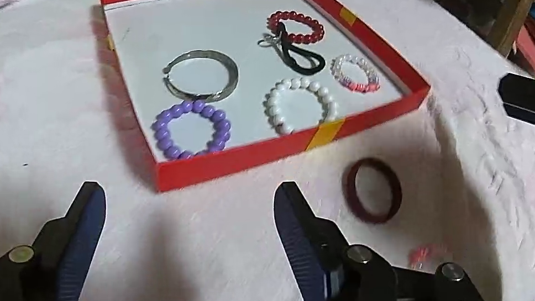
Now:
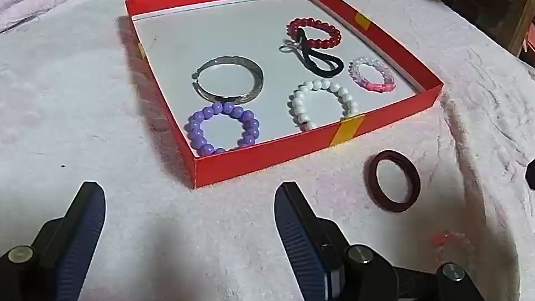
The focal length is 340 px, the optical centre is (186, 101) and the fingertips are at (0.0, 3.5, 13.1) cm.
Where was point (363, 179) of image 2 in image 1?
[341, 188]
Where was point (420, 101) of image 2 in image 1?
[405, 104]
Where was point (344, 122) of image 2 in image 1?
[322, 125]
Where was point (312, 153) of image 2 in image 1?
[287, 158]
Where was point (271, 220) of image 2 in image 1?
[239, 230]
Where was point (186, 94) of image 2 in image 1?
[155, 90]
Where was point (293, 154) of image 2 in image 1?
[266, 159]
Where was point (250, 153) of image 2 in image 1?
[219, 157]
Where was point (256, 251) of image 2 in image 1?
[222, 261]
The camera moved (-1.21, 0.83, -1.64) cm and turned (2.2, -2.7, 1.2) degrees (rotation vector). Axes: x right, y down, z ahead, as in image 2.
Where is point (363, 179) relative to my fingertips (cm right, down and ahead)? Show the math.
Same point in image 1: (341, 188)
Lens distortion: too large to triangulate
Depth by eye ≈ 22.6 cm
Right of the camera ≈ 13.3 cm
Down from the camera ≈ 5.9 cm
From the fingertips = (right, down, depth) − fingertips = (13.3, 5.9, 22.6) − (0.0, 3.5, 13.1) = (13.3, 2.4, 9.5) cm
Is that point where the fingertips would close? no
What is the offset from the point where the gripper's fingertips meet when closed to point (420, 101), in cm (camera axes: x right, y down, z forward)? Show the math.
Same point in image 1: (405, 104)
Lens distortion: large, but it has little effect on this depth
Without the rotation = (405, 104) rotated by (-2.2, 2.7, -1.2) degrees = (429, 112)
Shift in y = 112 − 101 = 11 px
Pixels from centre = 112 − 101 = 11 px
Depth = (focal length × move down − pixels from centre × move ahead) / shift = (340 × 0.83 − 11 × (-1.64)) / 11 = (282.2 − (-18.04)) / 11 = 300.24 / 11 = 27.3 cm
Right of the camera ≈ 22.6 cm
Down from the camera ≈ 0.1 cm
From the fingertips = (right, down, depth) − fingertips = (22.6, 0.1, 27.3) − (0.0, 3.5, 13.1) = (22.6, -3.4, 14.2) cm
Is that point where the fingertips would close? no
